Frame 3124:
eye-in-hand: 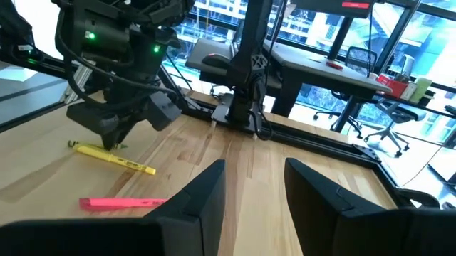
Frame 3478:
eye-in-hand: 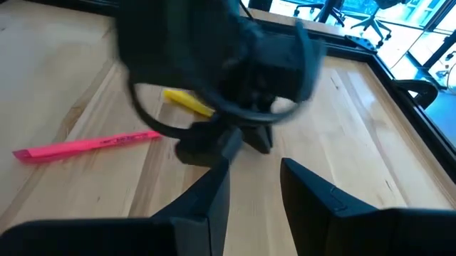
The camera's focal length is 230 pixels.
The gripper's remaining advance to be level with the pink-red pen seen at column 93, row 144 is 12.8 cm.
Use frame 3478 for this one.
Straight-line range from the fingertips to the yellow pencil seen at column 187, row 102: 22.6 cm.
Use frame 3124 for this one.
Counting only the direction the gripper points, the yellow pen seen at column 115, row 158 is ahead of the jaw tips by 24.0 cm.
